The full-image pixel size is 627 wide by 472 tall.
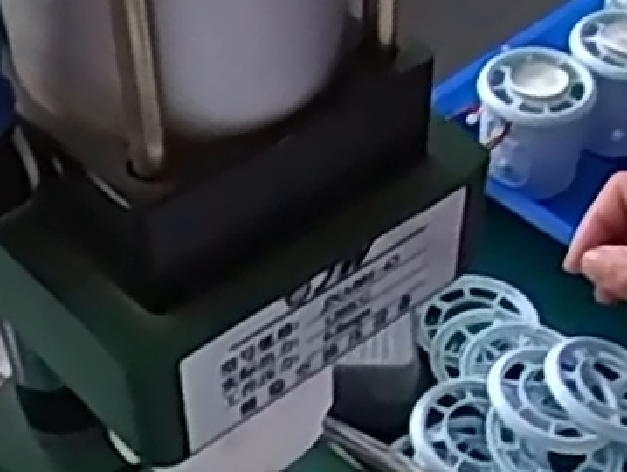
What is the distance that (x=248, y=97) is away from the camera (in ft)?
0.76

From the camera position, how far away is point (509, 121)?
1.984ft

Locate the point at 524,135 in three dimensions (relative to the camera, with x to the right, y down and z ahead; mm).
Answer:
(105, -50, 608)

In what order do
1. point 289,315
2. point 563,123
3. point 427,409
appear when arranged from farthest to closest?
point 563,123, point 427,409, point 289,315

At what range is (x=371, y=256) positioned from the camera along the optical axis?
258mm

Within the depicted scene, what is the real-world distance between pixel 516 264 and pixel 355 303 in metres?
0.34

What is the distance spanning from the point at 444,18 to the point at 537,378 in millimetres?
449

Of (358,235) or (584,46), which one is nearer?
(358,235)

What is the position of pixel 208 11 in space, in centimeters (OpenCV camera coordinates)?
(-1.8, -3.9, 21.9)

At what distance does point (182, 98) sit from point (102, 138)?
0.02 m

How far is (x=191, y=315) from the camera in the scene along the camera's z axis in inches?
9.32

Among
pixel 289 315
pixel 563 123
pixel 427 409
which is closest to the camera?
pixel 289 315

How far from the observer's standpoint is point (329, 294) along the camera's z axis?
0.832 feet

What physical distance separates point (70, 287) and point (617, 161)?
472 mm

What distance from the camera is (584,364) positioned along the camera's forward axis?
52.3 cm

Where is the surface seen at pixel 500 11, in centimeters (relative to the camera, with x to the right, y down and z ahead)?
(13.7, -16.4, 90.5)

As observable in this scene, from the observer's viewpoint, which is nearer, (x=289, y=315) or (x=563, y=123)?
(x=289, y=315)

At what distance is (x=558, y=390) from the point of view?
1.687 feet

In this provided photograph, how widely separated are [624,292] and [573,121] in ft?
0.39

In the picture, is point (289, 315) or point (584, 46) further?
point (584, 46)

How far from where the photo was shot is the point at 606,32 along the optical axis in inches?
25.51

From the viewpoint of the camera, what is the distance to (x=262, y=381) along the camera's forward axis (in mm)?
255

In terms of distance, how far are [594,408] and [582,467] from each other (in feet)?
0.09
